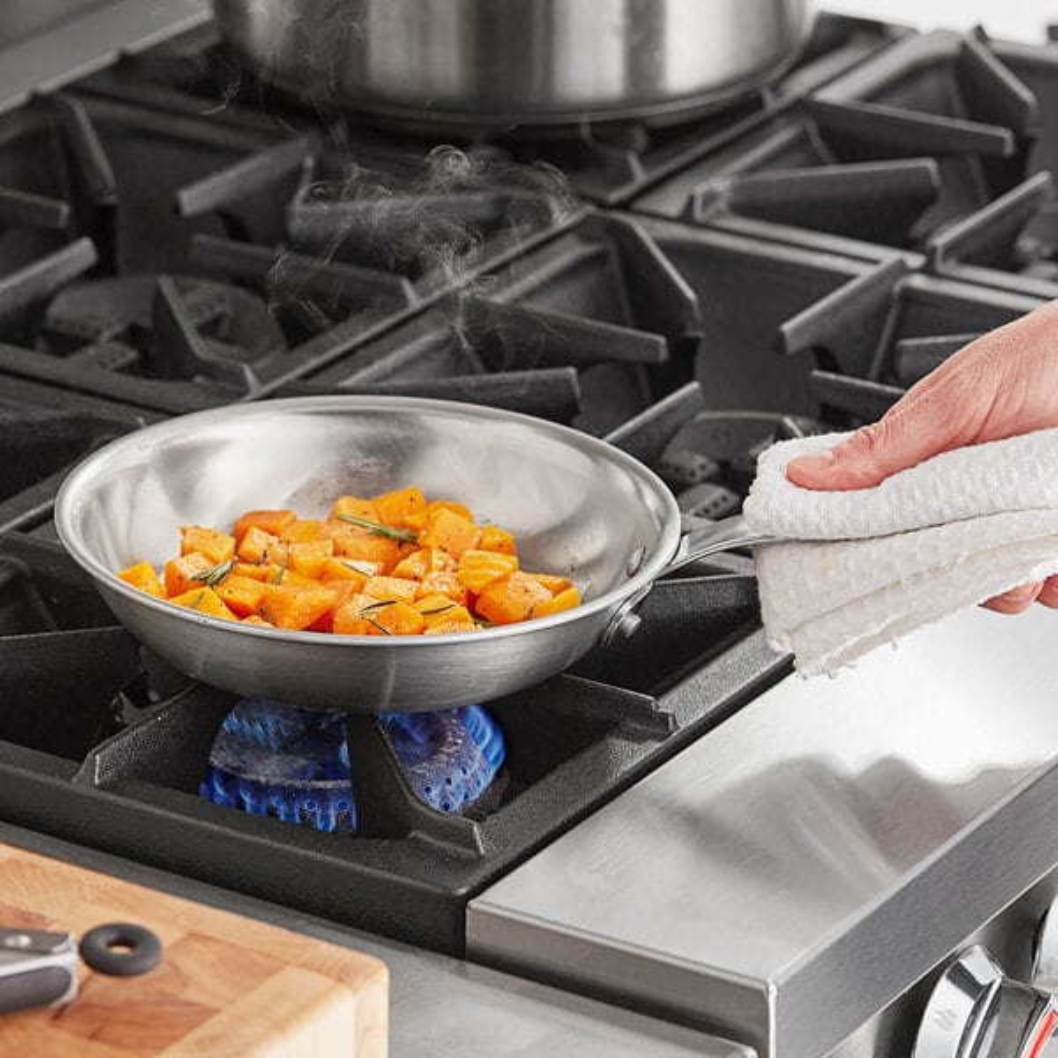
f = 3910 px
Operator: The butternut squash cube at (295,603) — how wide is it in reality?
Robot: Edge to edge, the butternut squash cube at (295,603) spans 0.02 meters.
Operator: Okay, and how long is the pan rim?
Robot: The real-world length of the pan rim comes to approximately 0.22 meters.
